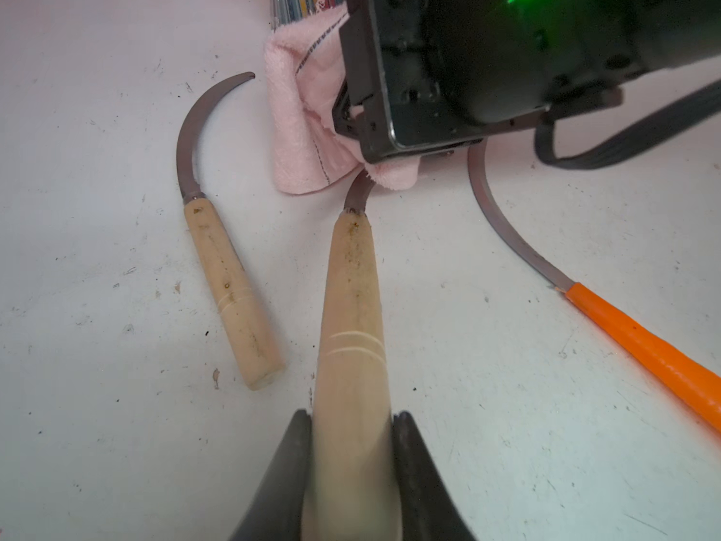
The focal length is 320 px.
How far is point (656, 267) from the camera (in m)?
0.25
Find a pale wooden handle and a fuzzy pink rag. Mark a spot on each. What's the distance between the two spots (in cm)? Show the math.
Pale wooden handle: at (252, 341), depth ≈ 17.8 cm
Fuzzy pink rag: at (316, 156), depth ≈ 23.3 cm
Offset in the image plane ≈ 11.4 cm
Depth offset = 23.3 - 17.8 = 5.5 cm
Total distance = √(offset in the image plane² + depth offset²) = √(11.4² + 5.5²) = 12.7 cm
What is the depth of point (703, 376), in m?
0.19
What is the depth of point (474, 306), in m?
0.22
